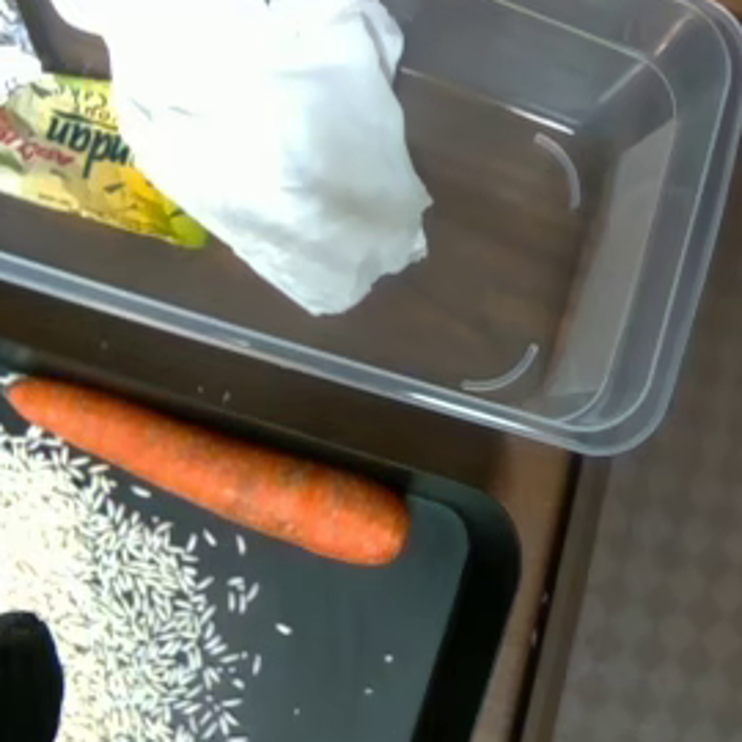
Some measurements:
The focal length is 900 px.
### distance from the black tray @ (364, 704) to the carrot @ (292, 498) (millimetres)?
80 millimetres

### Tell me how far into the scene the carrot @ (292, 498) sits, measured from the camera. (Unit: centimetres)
28.3 centimetres

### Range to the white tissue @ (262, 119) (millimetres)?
290 millimetres

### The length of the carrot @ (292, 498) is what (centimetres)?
13.0 centimetres

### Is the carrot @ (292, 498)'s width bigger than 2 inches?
no

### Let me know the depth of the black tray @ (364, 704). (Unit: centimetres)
30.4 centimetres

